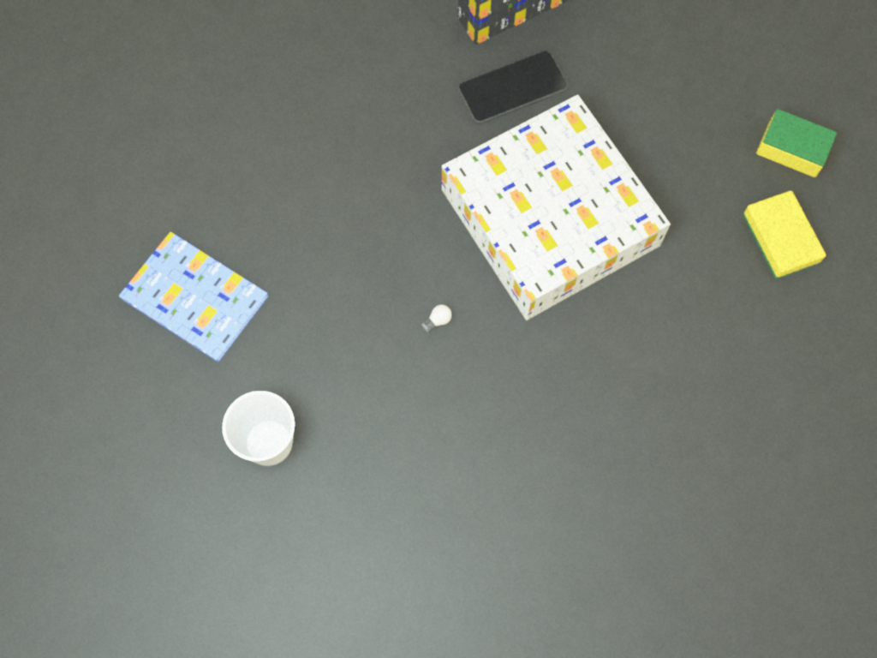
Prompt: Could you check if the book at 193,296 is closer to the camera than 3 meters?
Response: yep

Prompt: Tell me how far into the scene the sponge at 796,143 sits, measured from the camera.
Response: About 1.61 meters.

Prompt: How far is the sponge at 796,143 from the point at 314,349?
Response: I get 0.76 meters.

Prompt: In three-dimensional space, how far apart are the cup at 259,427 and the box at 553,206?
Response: Just about 0.51 meters.

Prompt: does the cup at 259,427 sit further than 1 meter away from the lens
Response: yep

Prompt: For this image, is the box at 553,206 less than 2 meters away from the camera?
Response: yep

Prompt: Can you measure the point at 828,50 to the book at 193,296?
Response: roughly 1.03 meters

